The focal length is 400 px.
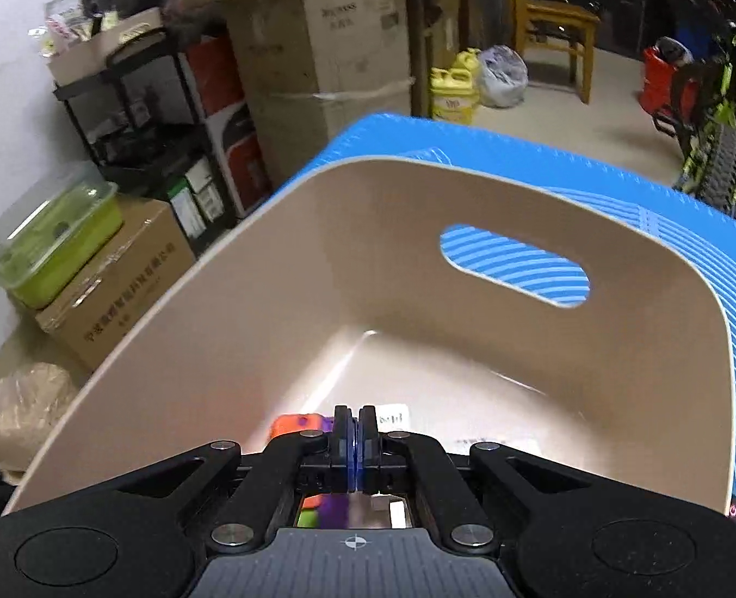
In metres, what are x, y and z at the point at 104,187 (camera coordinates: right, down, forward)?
(-0.585, -0.258, 0.746)

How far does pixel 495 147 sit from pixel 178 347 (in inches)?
15.53

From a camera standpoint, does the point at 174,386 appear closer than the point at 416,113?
Yes

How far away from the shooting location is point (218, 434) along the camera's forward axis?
0.192 meters

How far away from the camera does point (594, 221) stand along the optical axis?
15.9cm

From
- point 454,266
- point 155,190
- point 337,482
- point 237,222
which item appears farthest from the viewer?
point 237,222

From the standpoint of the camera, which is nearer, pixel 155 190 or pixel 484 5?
pixel 155 190

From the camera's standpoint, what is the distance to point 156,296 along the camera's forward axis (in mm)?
875

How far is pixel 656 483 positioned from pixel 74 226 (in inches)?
37.27

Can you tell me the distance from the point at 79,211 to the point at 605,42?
3.228 m

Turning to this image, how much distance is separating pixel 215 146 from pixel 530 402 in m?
0.994

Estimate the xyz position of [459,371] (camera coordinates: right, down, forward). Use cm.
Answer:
(5.7, 4.5, 24.6)

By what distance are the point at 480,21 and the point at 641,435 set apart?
196.2 centimetres

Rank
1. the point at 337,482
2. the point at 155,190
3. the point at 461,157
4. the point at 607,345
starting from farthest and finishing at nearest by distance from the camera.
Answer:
the point at 155,190 → the point at 461,157 → the point at 607,345 → the point at 337,482

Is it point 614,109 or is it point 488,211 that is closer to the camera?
point 488,211

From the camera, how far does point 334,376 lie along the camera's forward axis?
25.1cm

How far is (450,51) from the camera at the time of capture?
1.319 m

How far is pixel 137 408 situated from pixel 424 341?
0.574 feet

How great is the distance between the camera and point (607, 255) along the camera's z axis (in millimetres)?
163

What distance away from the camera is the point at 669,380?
142 millimetres

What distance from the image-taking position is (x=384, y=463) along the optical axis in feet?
0.313

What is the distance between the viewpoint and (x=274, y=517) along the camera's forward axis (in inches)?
2.43

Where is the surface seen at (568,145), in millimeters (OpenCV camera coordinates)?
(735, -571, 1290)
